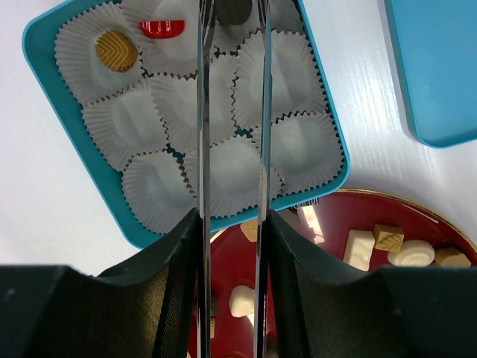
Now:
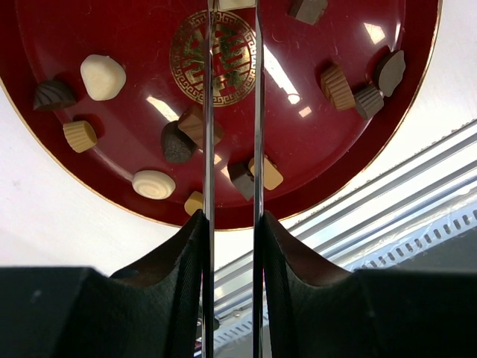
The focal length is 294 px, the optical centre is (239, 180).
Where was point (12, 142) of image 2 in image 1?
hidden
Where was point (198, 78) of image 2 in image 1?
hidden
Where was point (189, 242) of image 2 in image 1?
on the gripper
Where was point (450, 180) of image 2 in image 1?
out of view
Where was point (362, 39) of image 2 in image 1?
hidden
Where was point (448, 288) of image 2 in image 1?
on the gripper
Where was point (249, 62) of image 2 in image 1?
hidden
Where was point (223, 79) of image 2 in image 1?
hidden
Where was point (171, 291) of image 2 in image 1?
on the gripper
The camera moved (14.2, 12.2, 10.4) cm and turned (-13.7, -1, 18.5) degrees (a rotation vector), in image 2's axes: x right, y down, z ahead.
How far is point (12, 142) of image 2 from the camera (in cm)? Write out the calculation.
In image 1: hidden, so can't triangulate
Depth ≈ 25.8 cm
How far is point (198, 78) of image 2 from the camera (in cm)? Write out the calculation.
In image 1: hidden, so can't triangulate
Depth ≈ 22.9 cm
